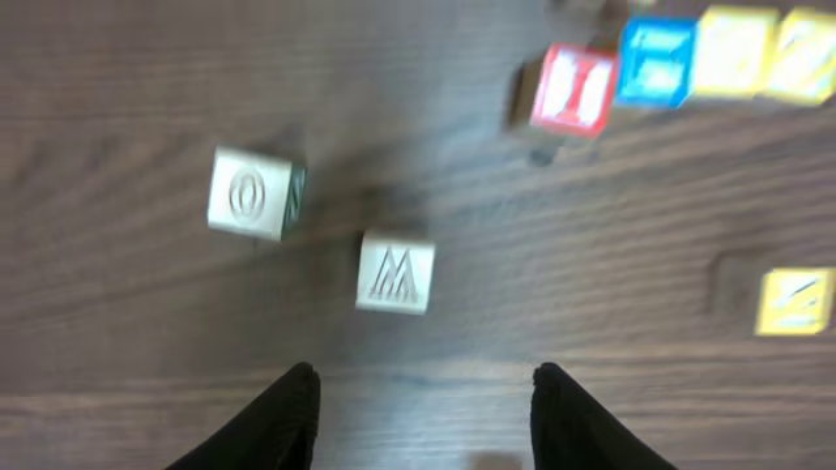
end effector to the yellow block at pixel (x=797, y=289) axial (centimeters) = 8.7
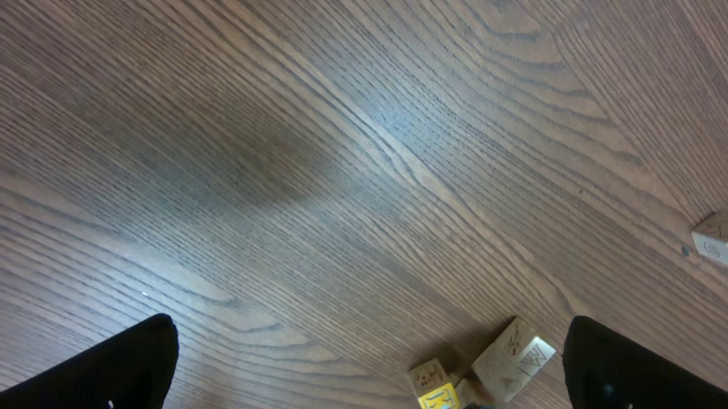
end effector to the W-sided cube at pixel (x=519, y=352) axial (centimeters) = 14.7
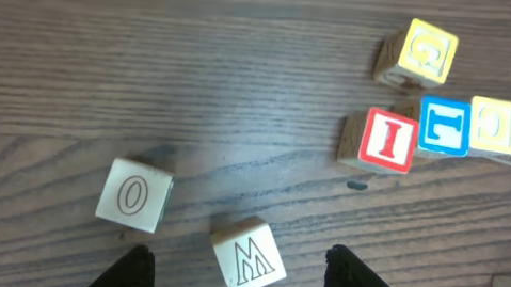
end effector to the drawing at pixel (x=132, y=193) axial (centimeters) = 7.0
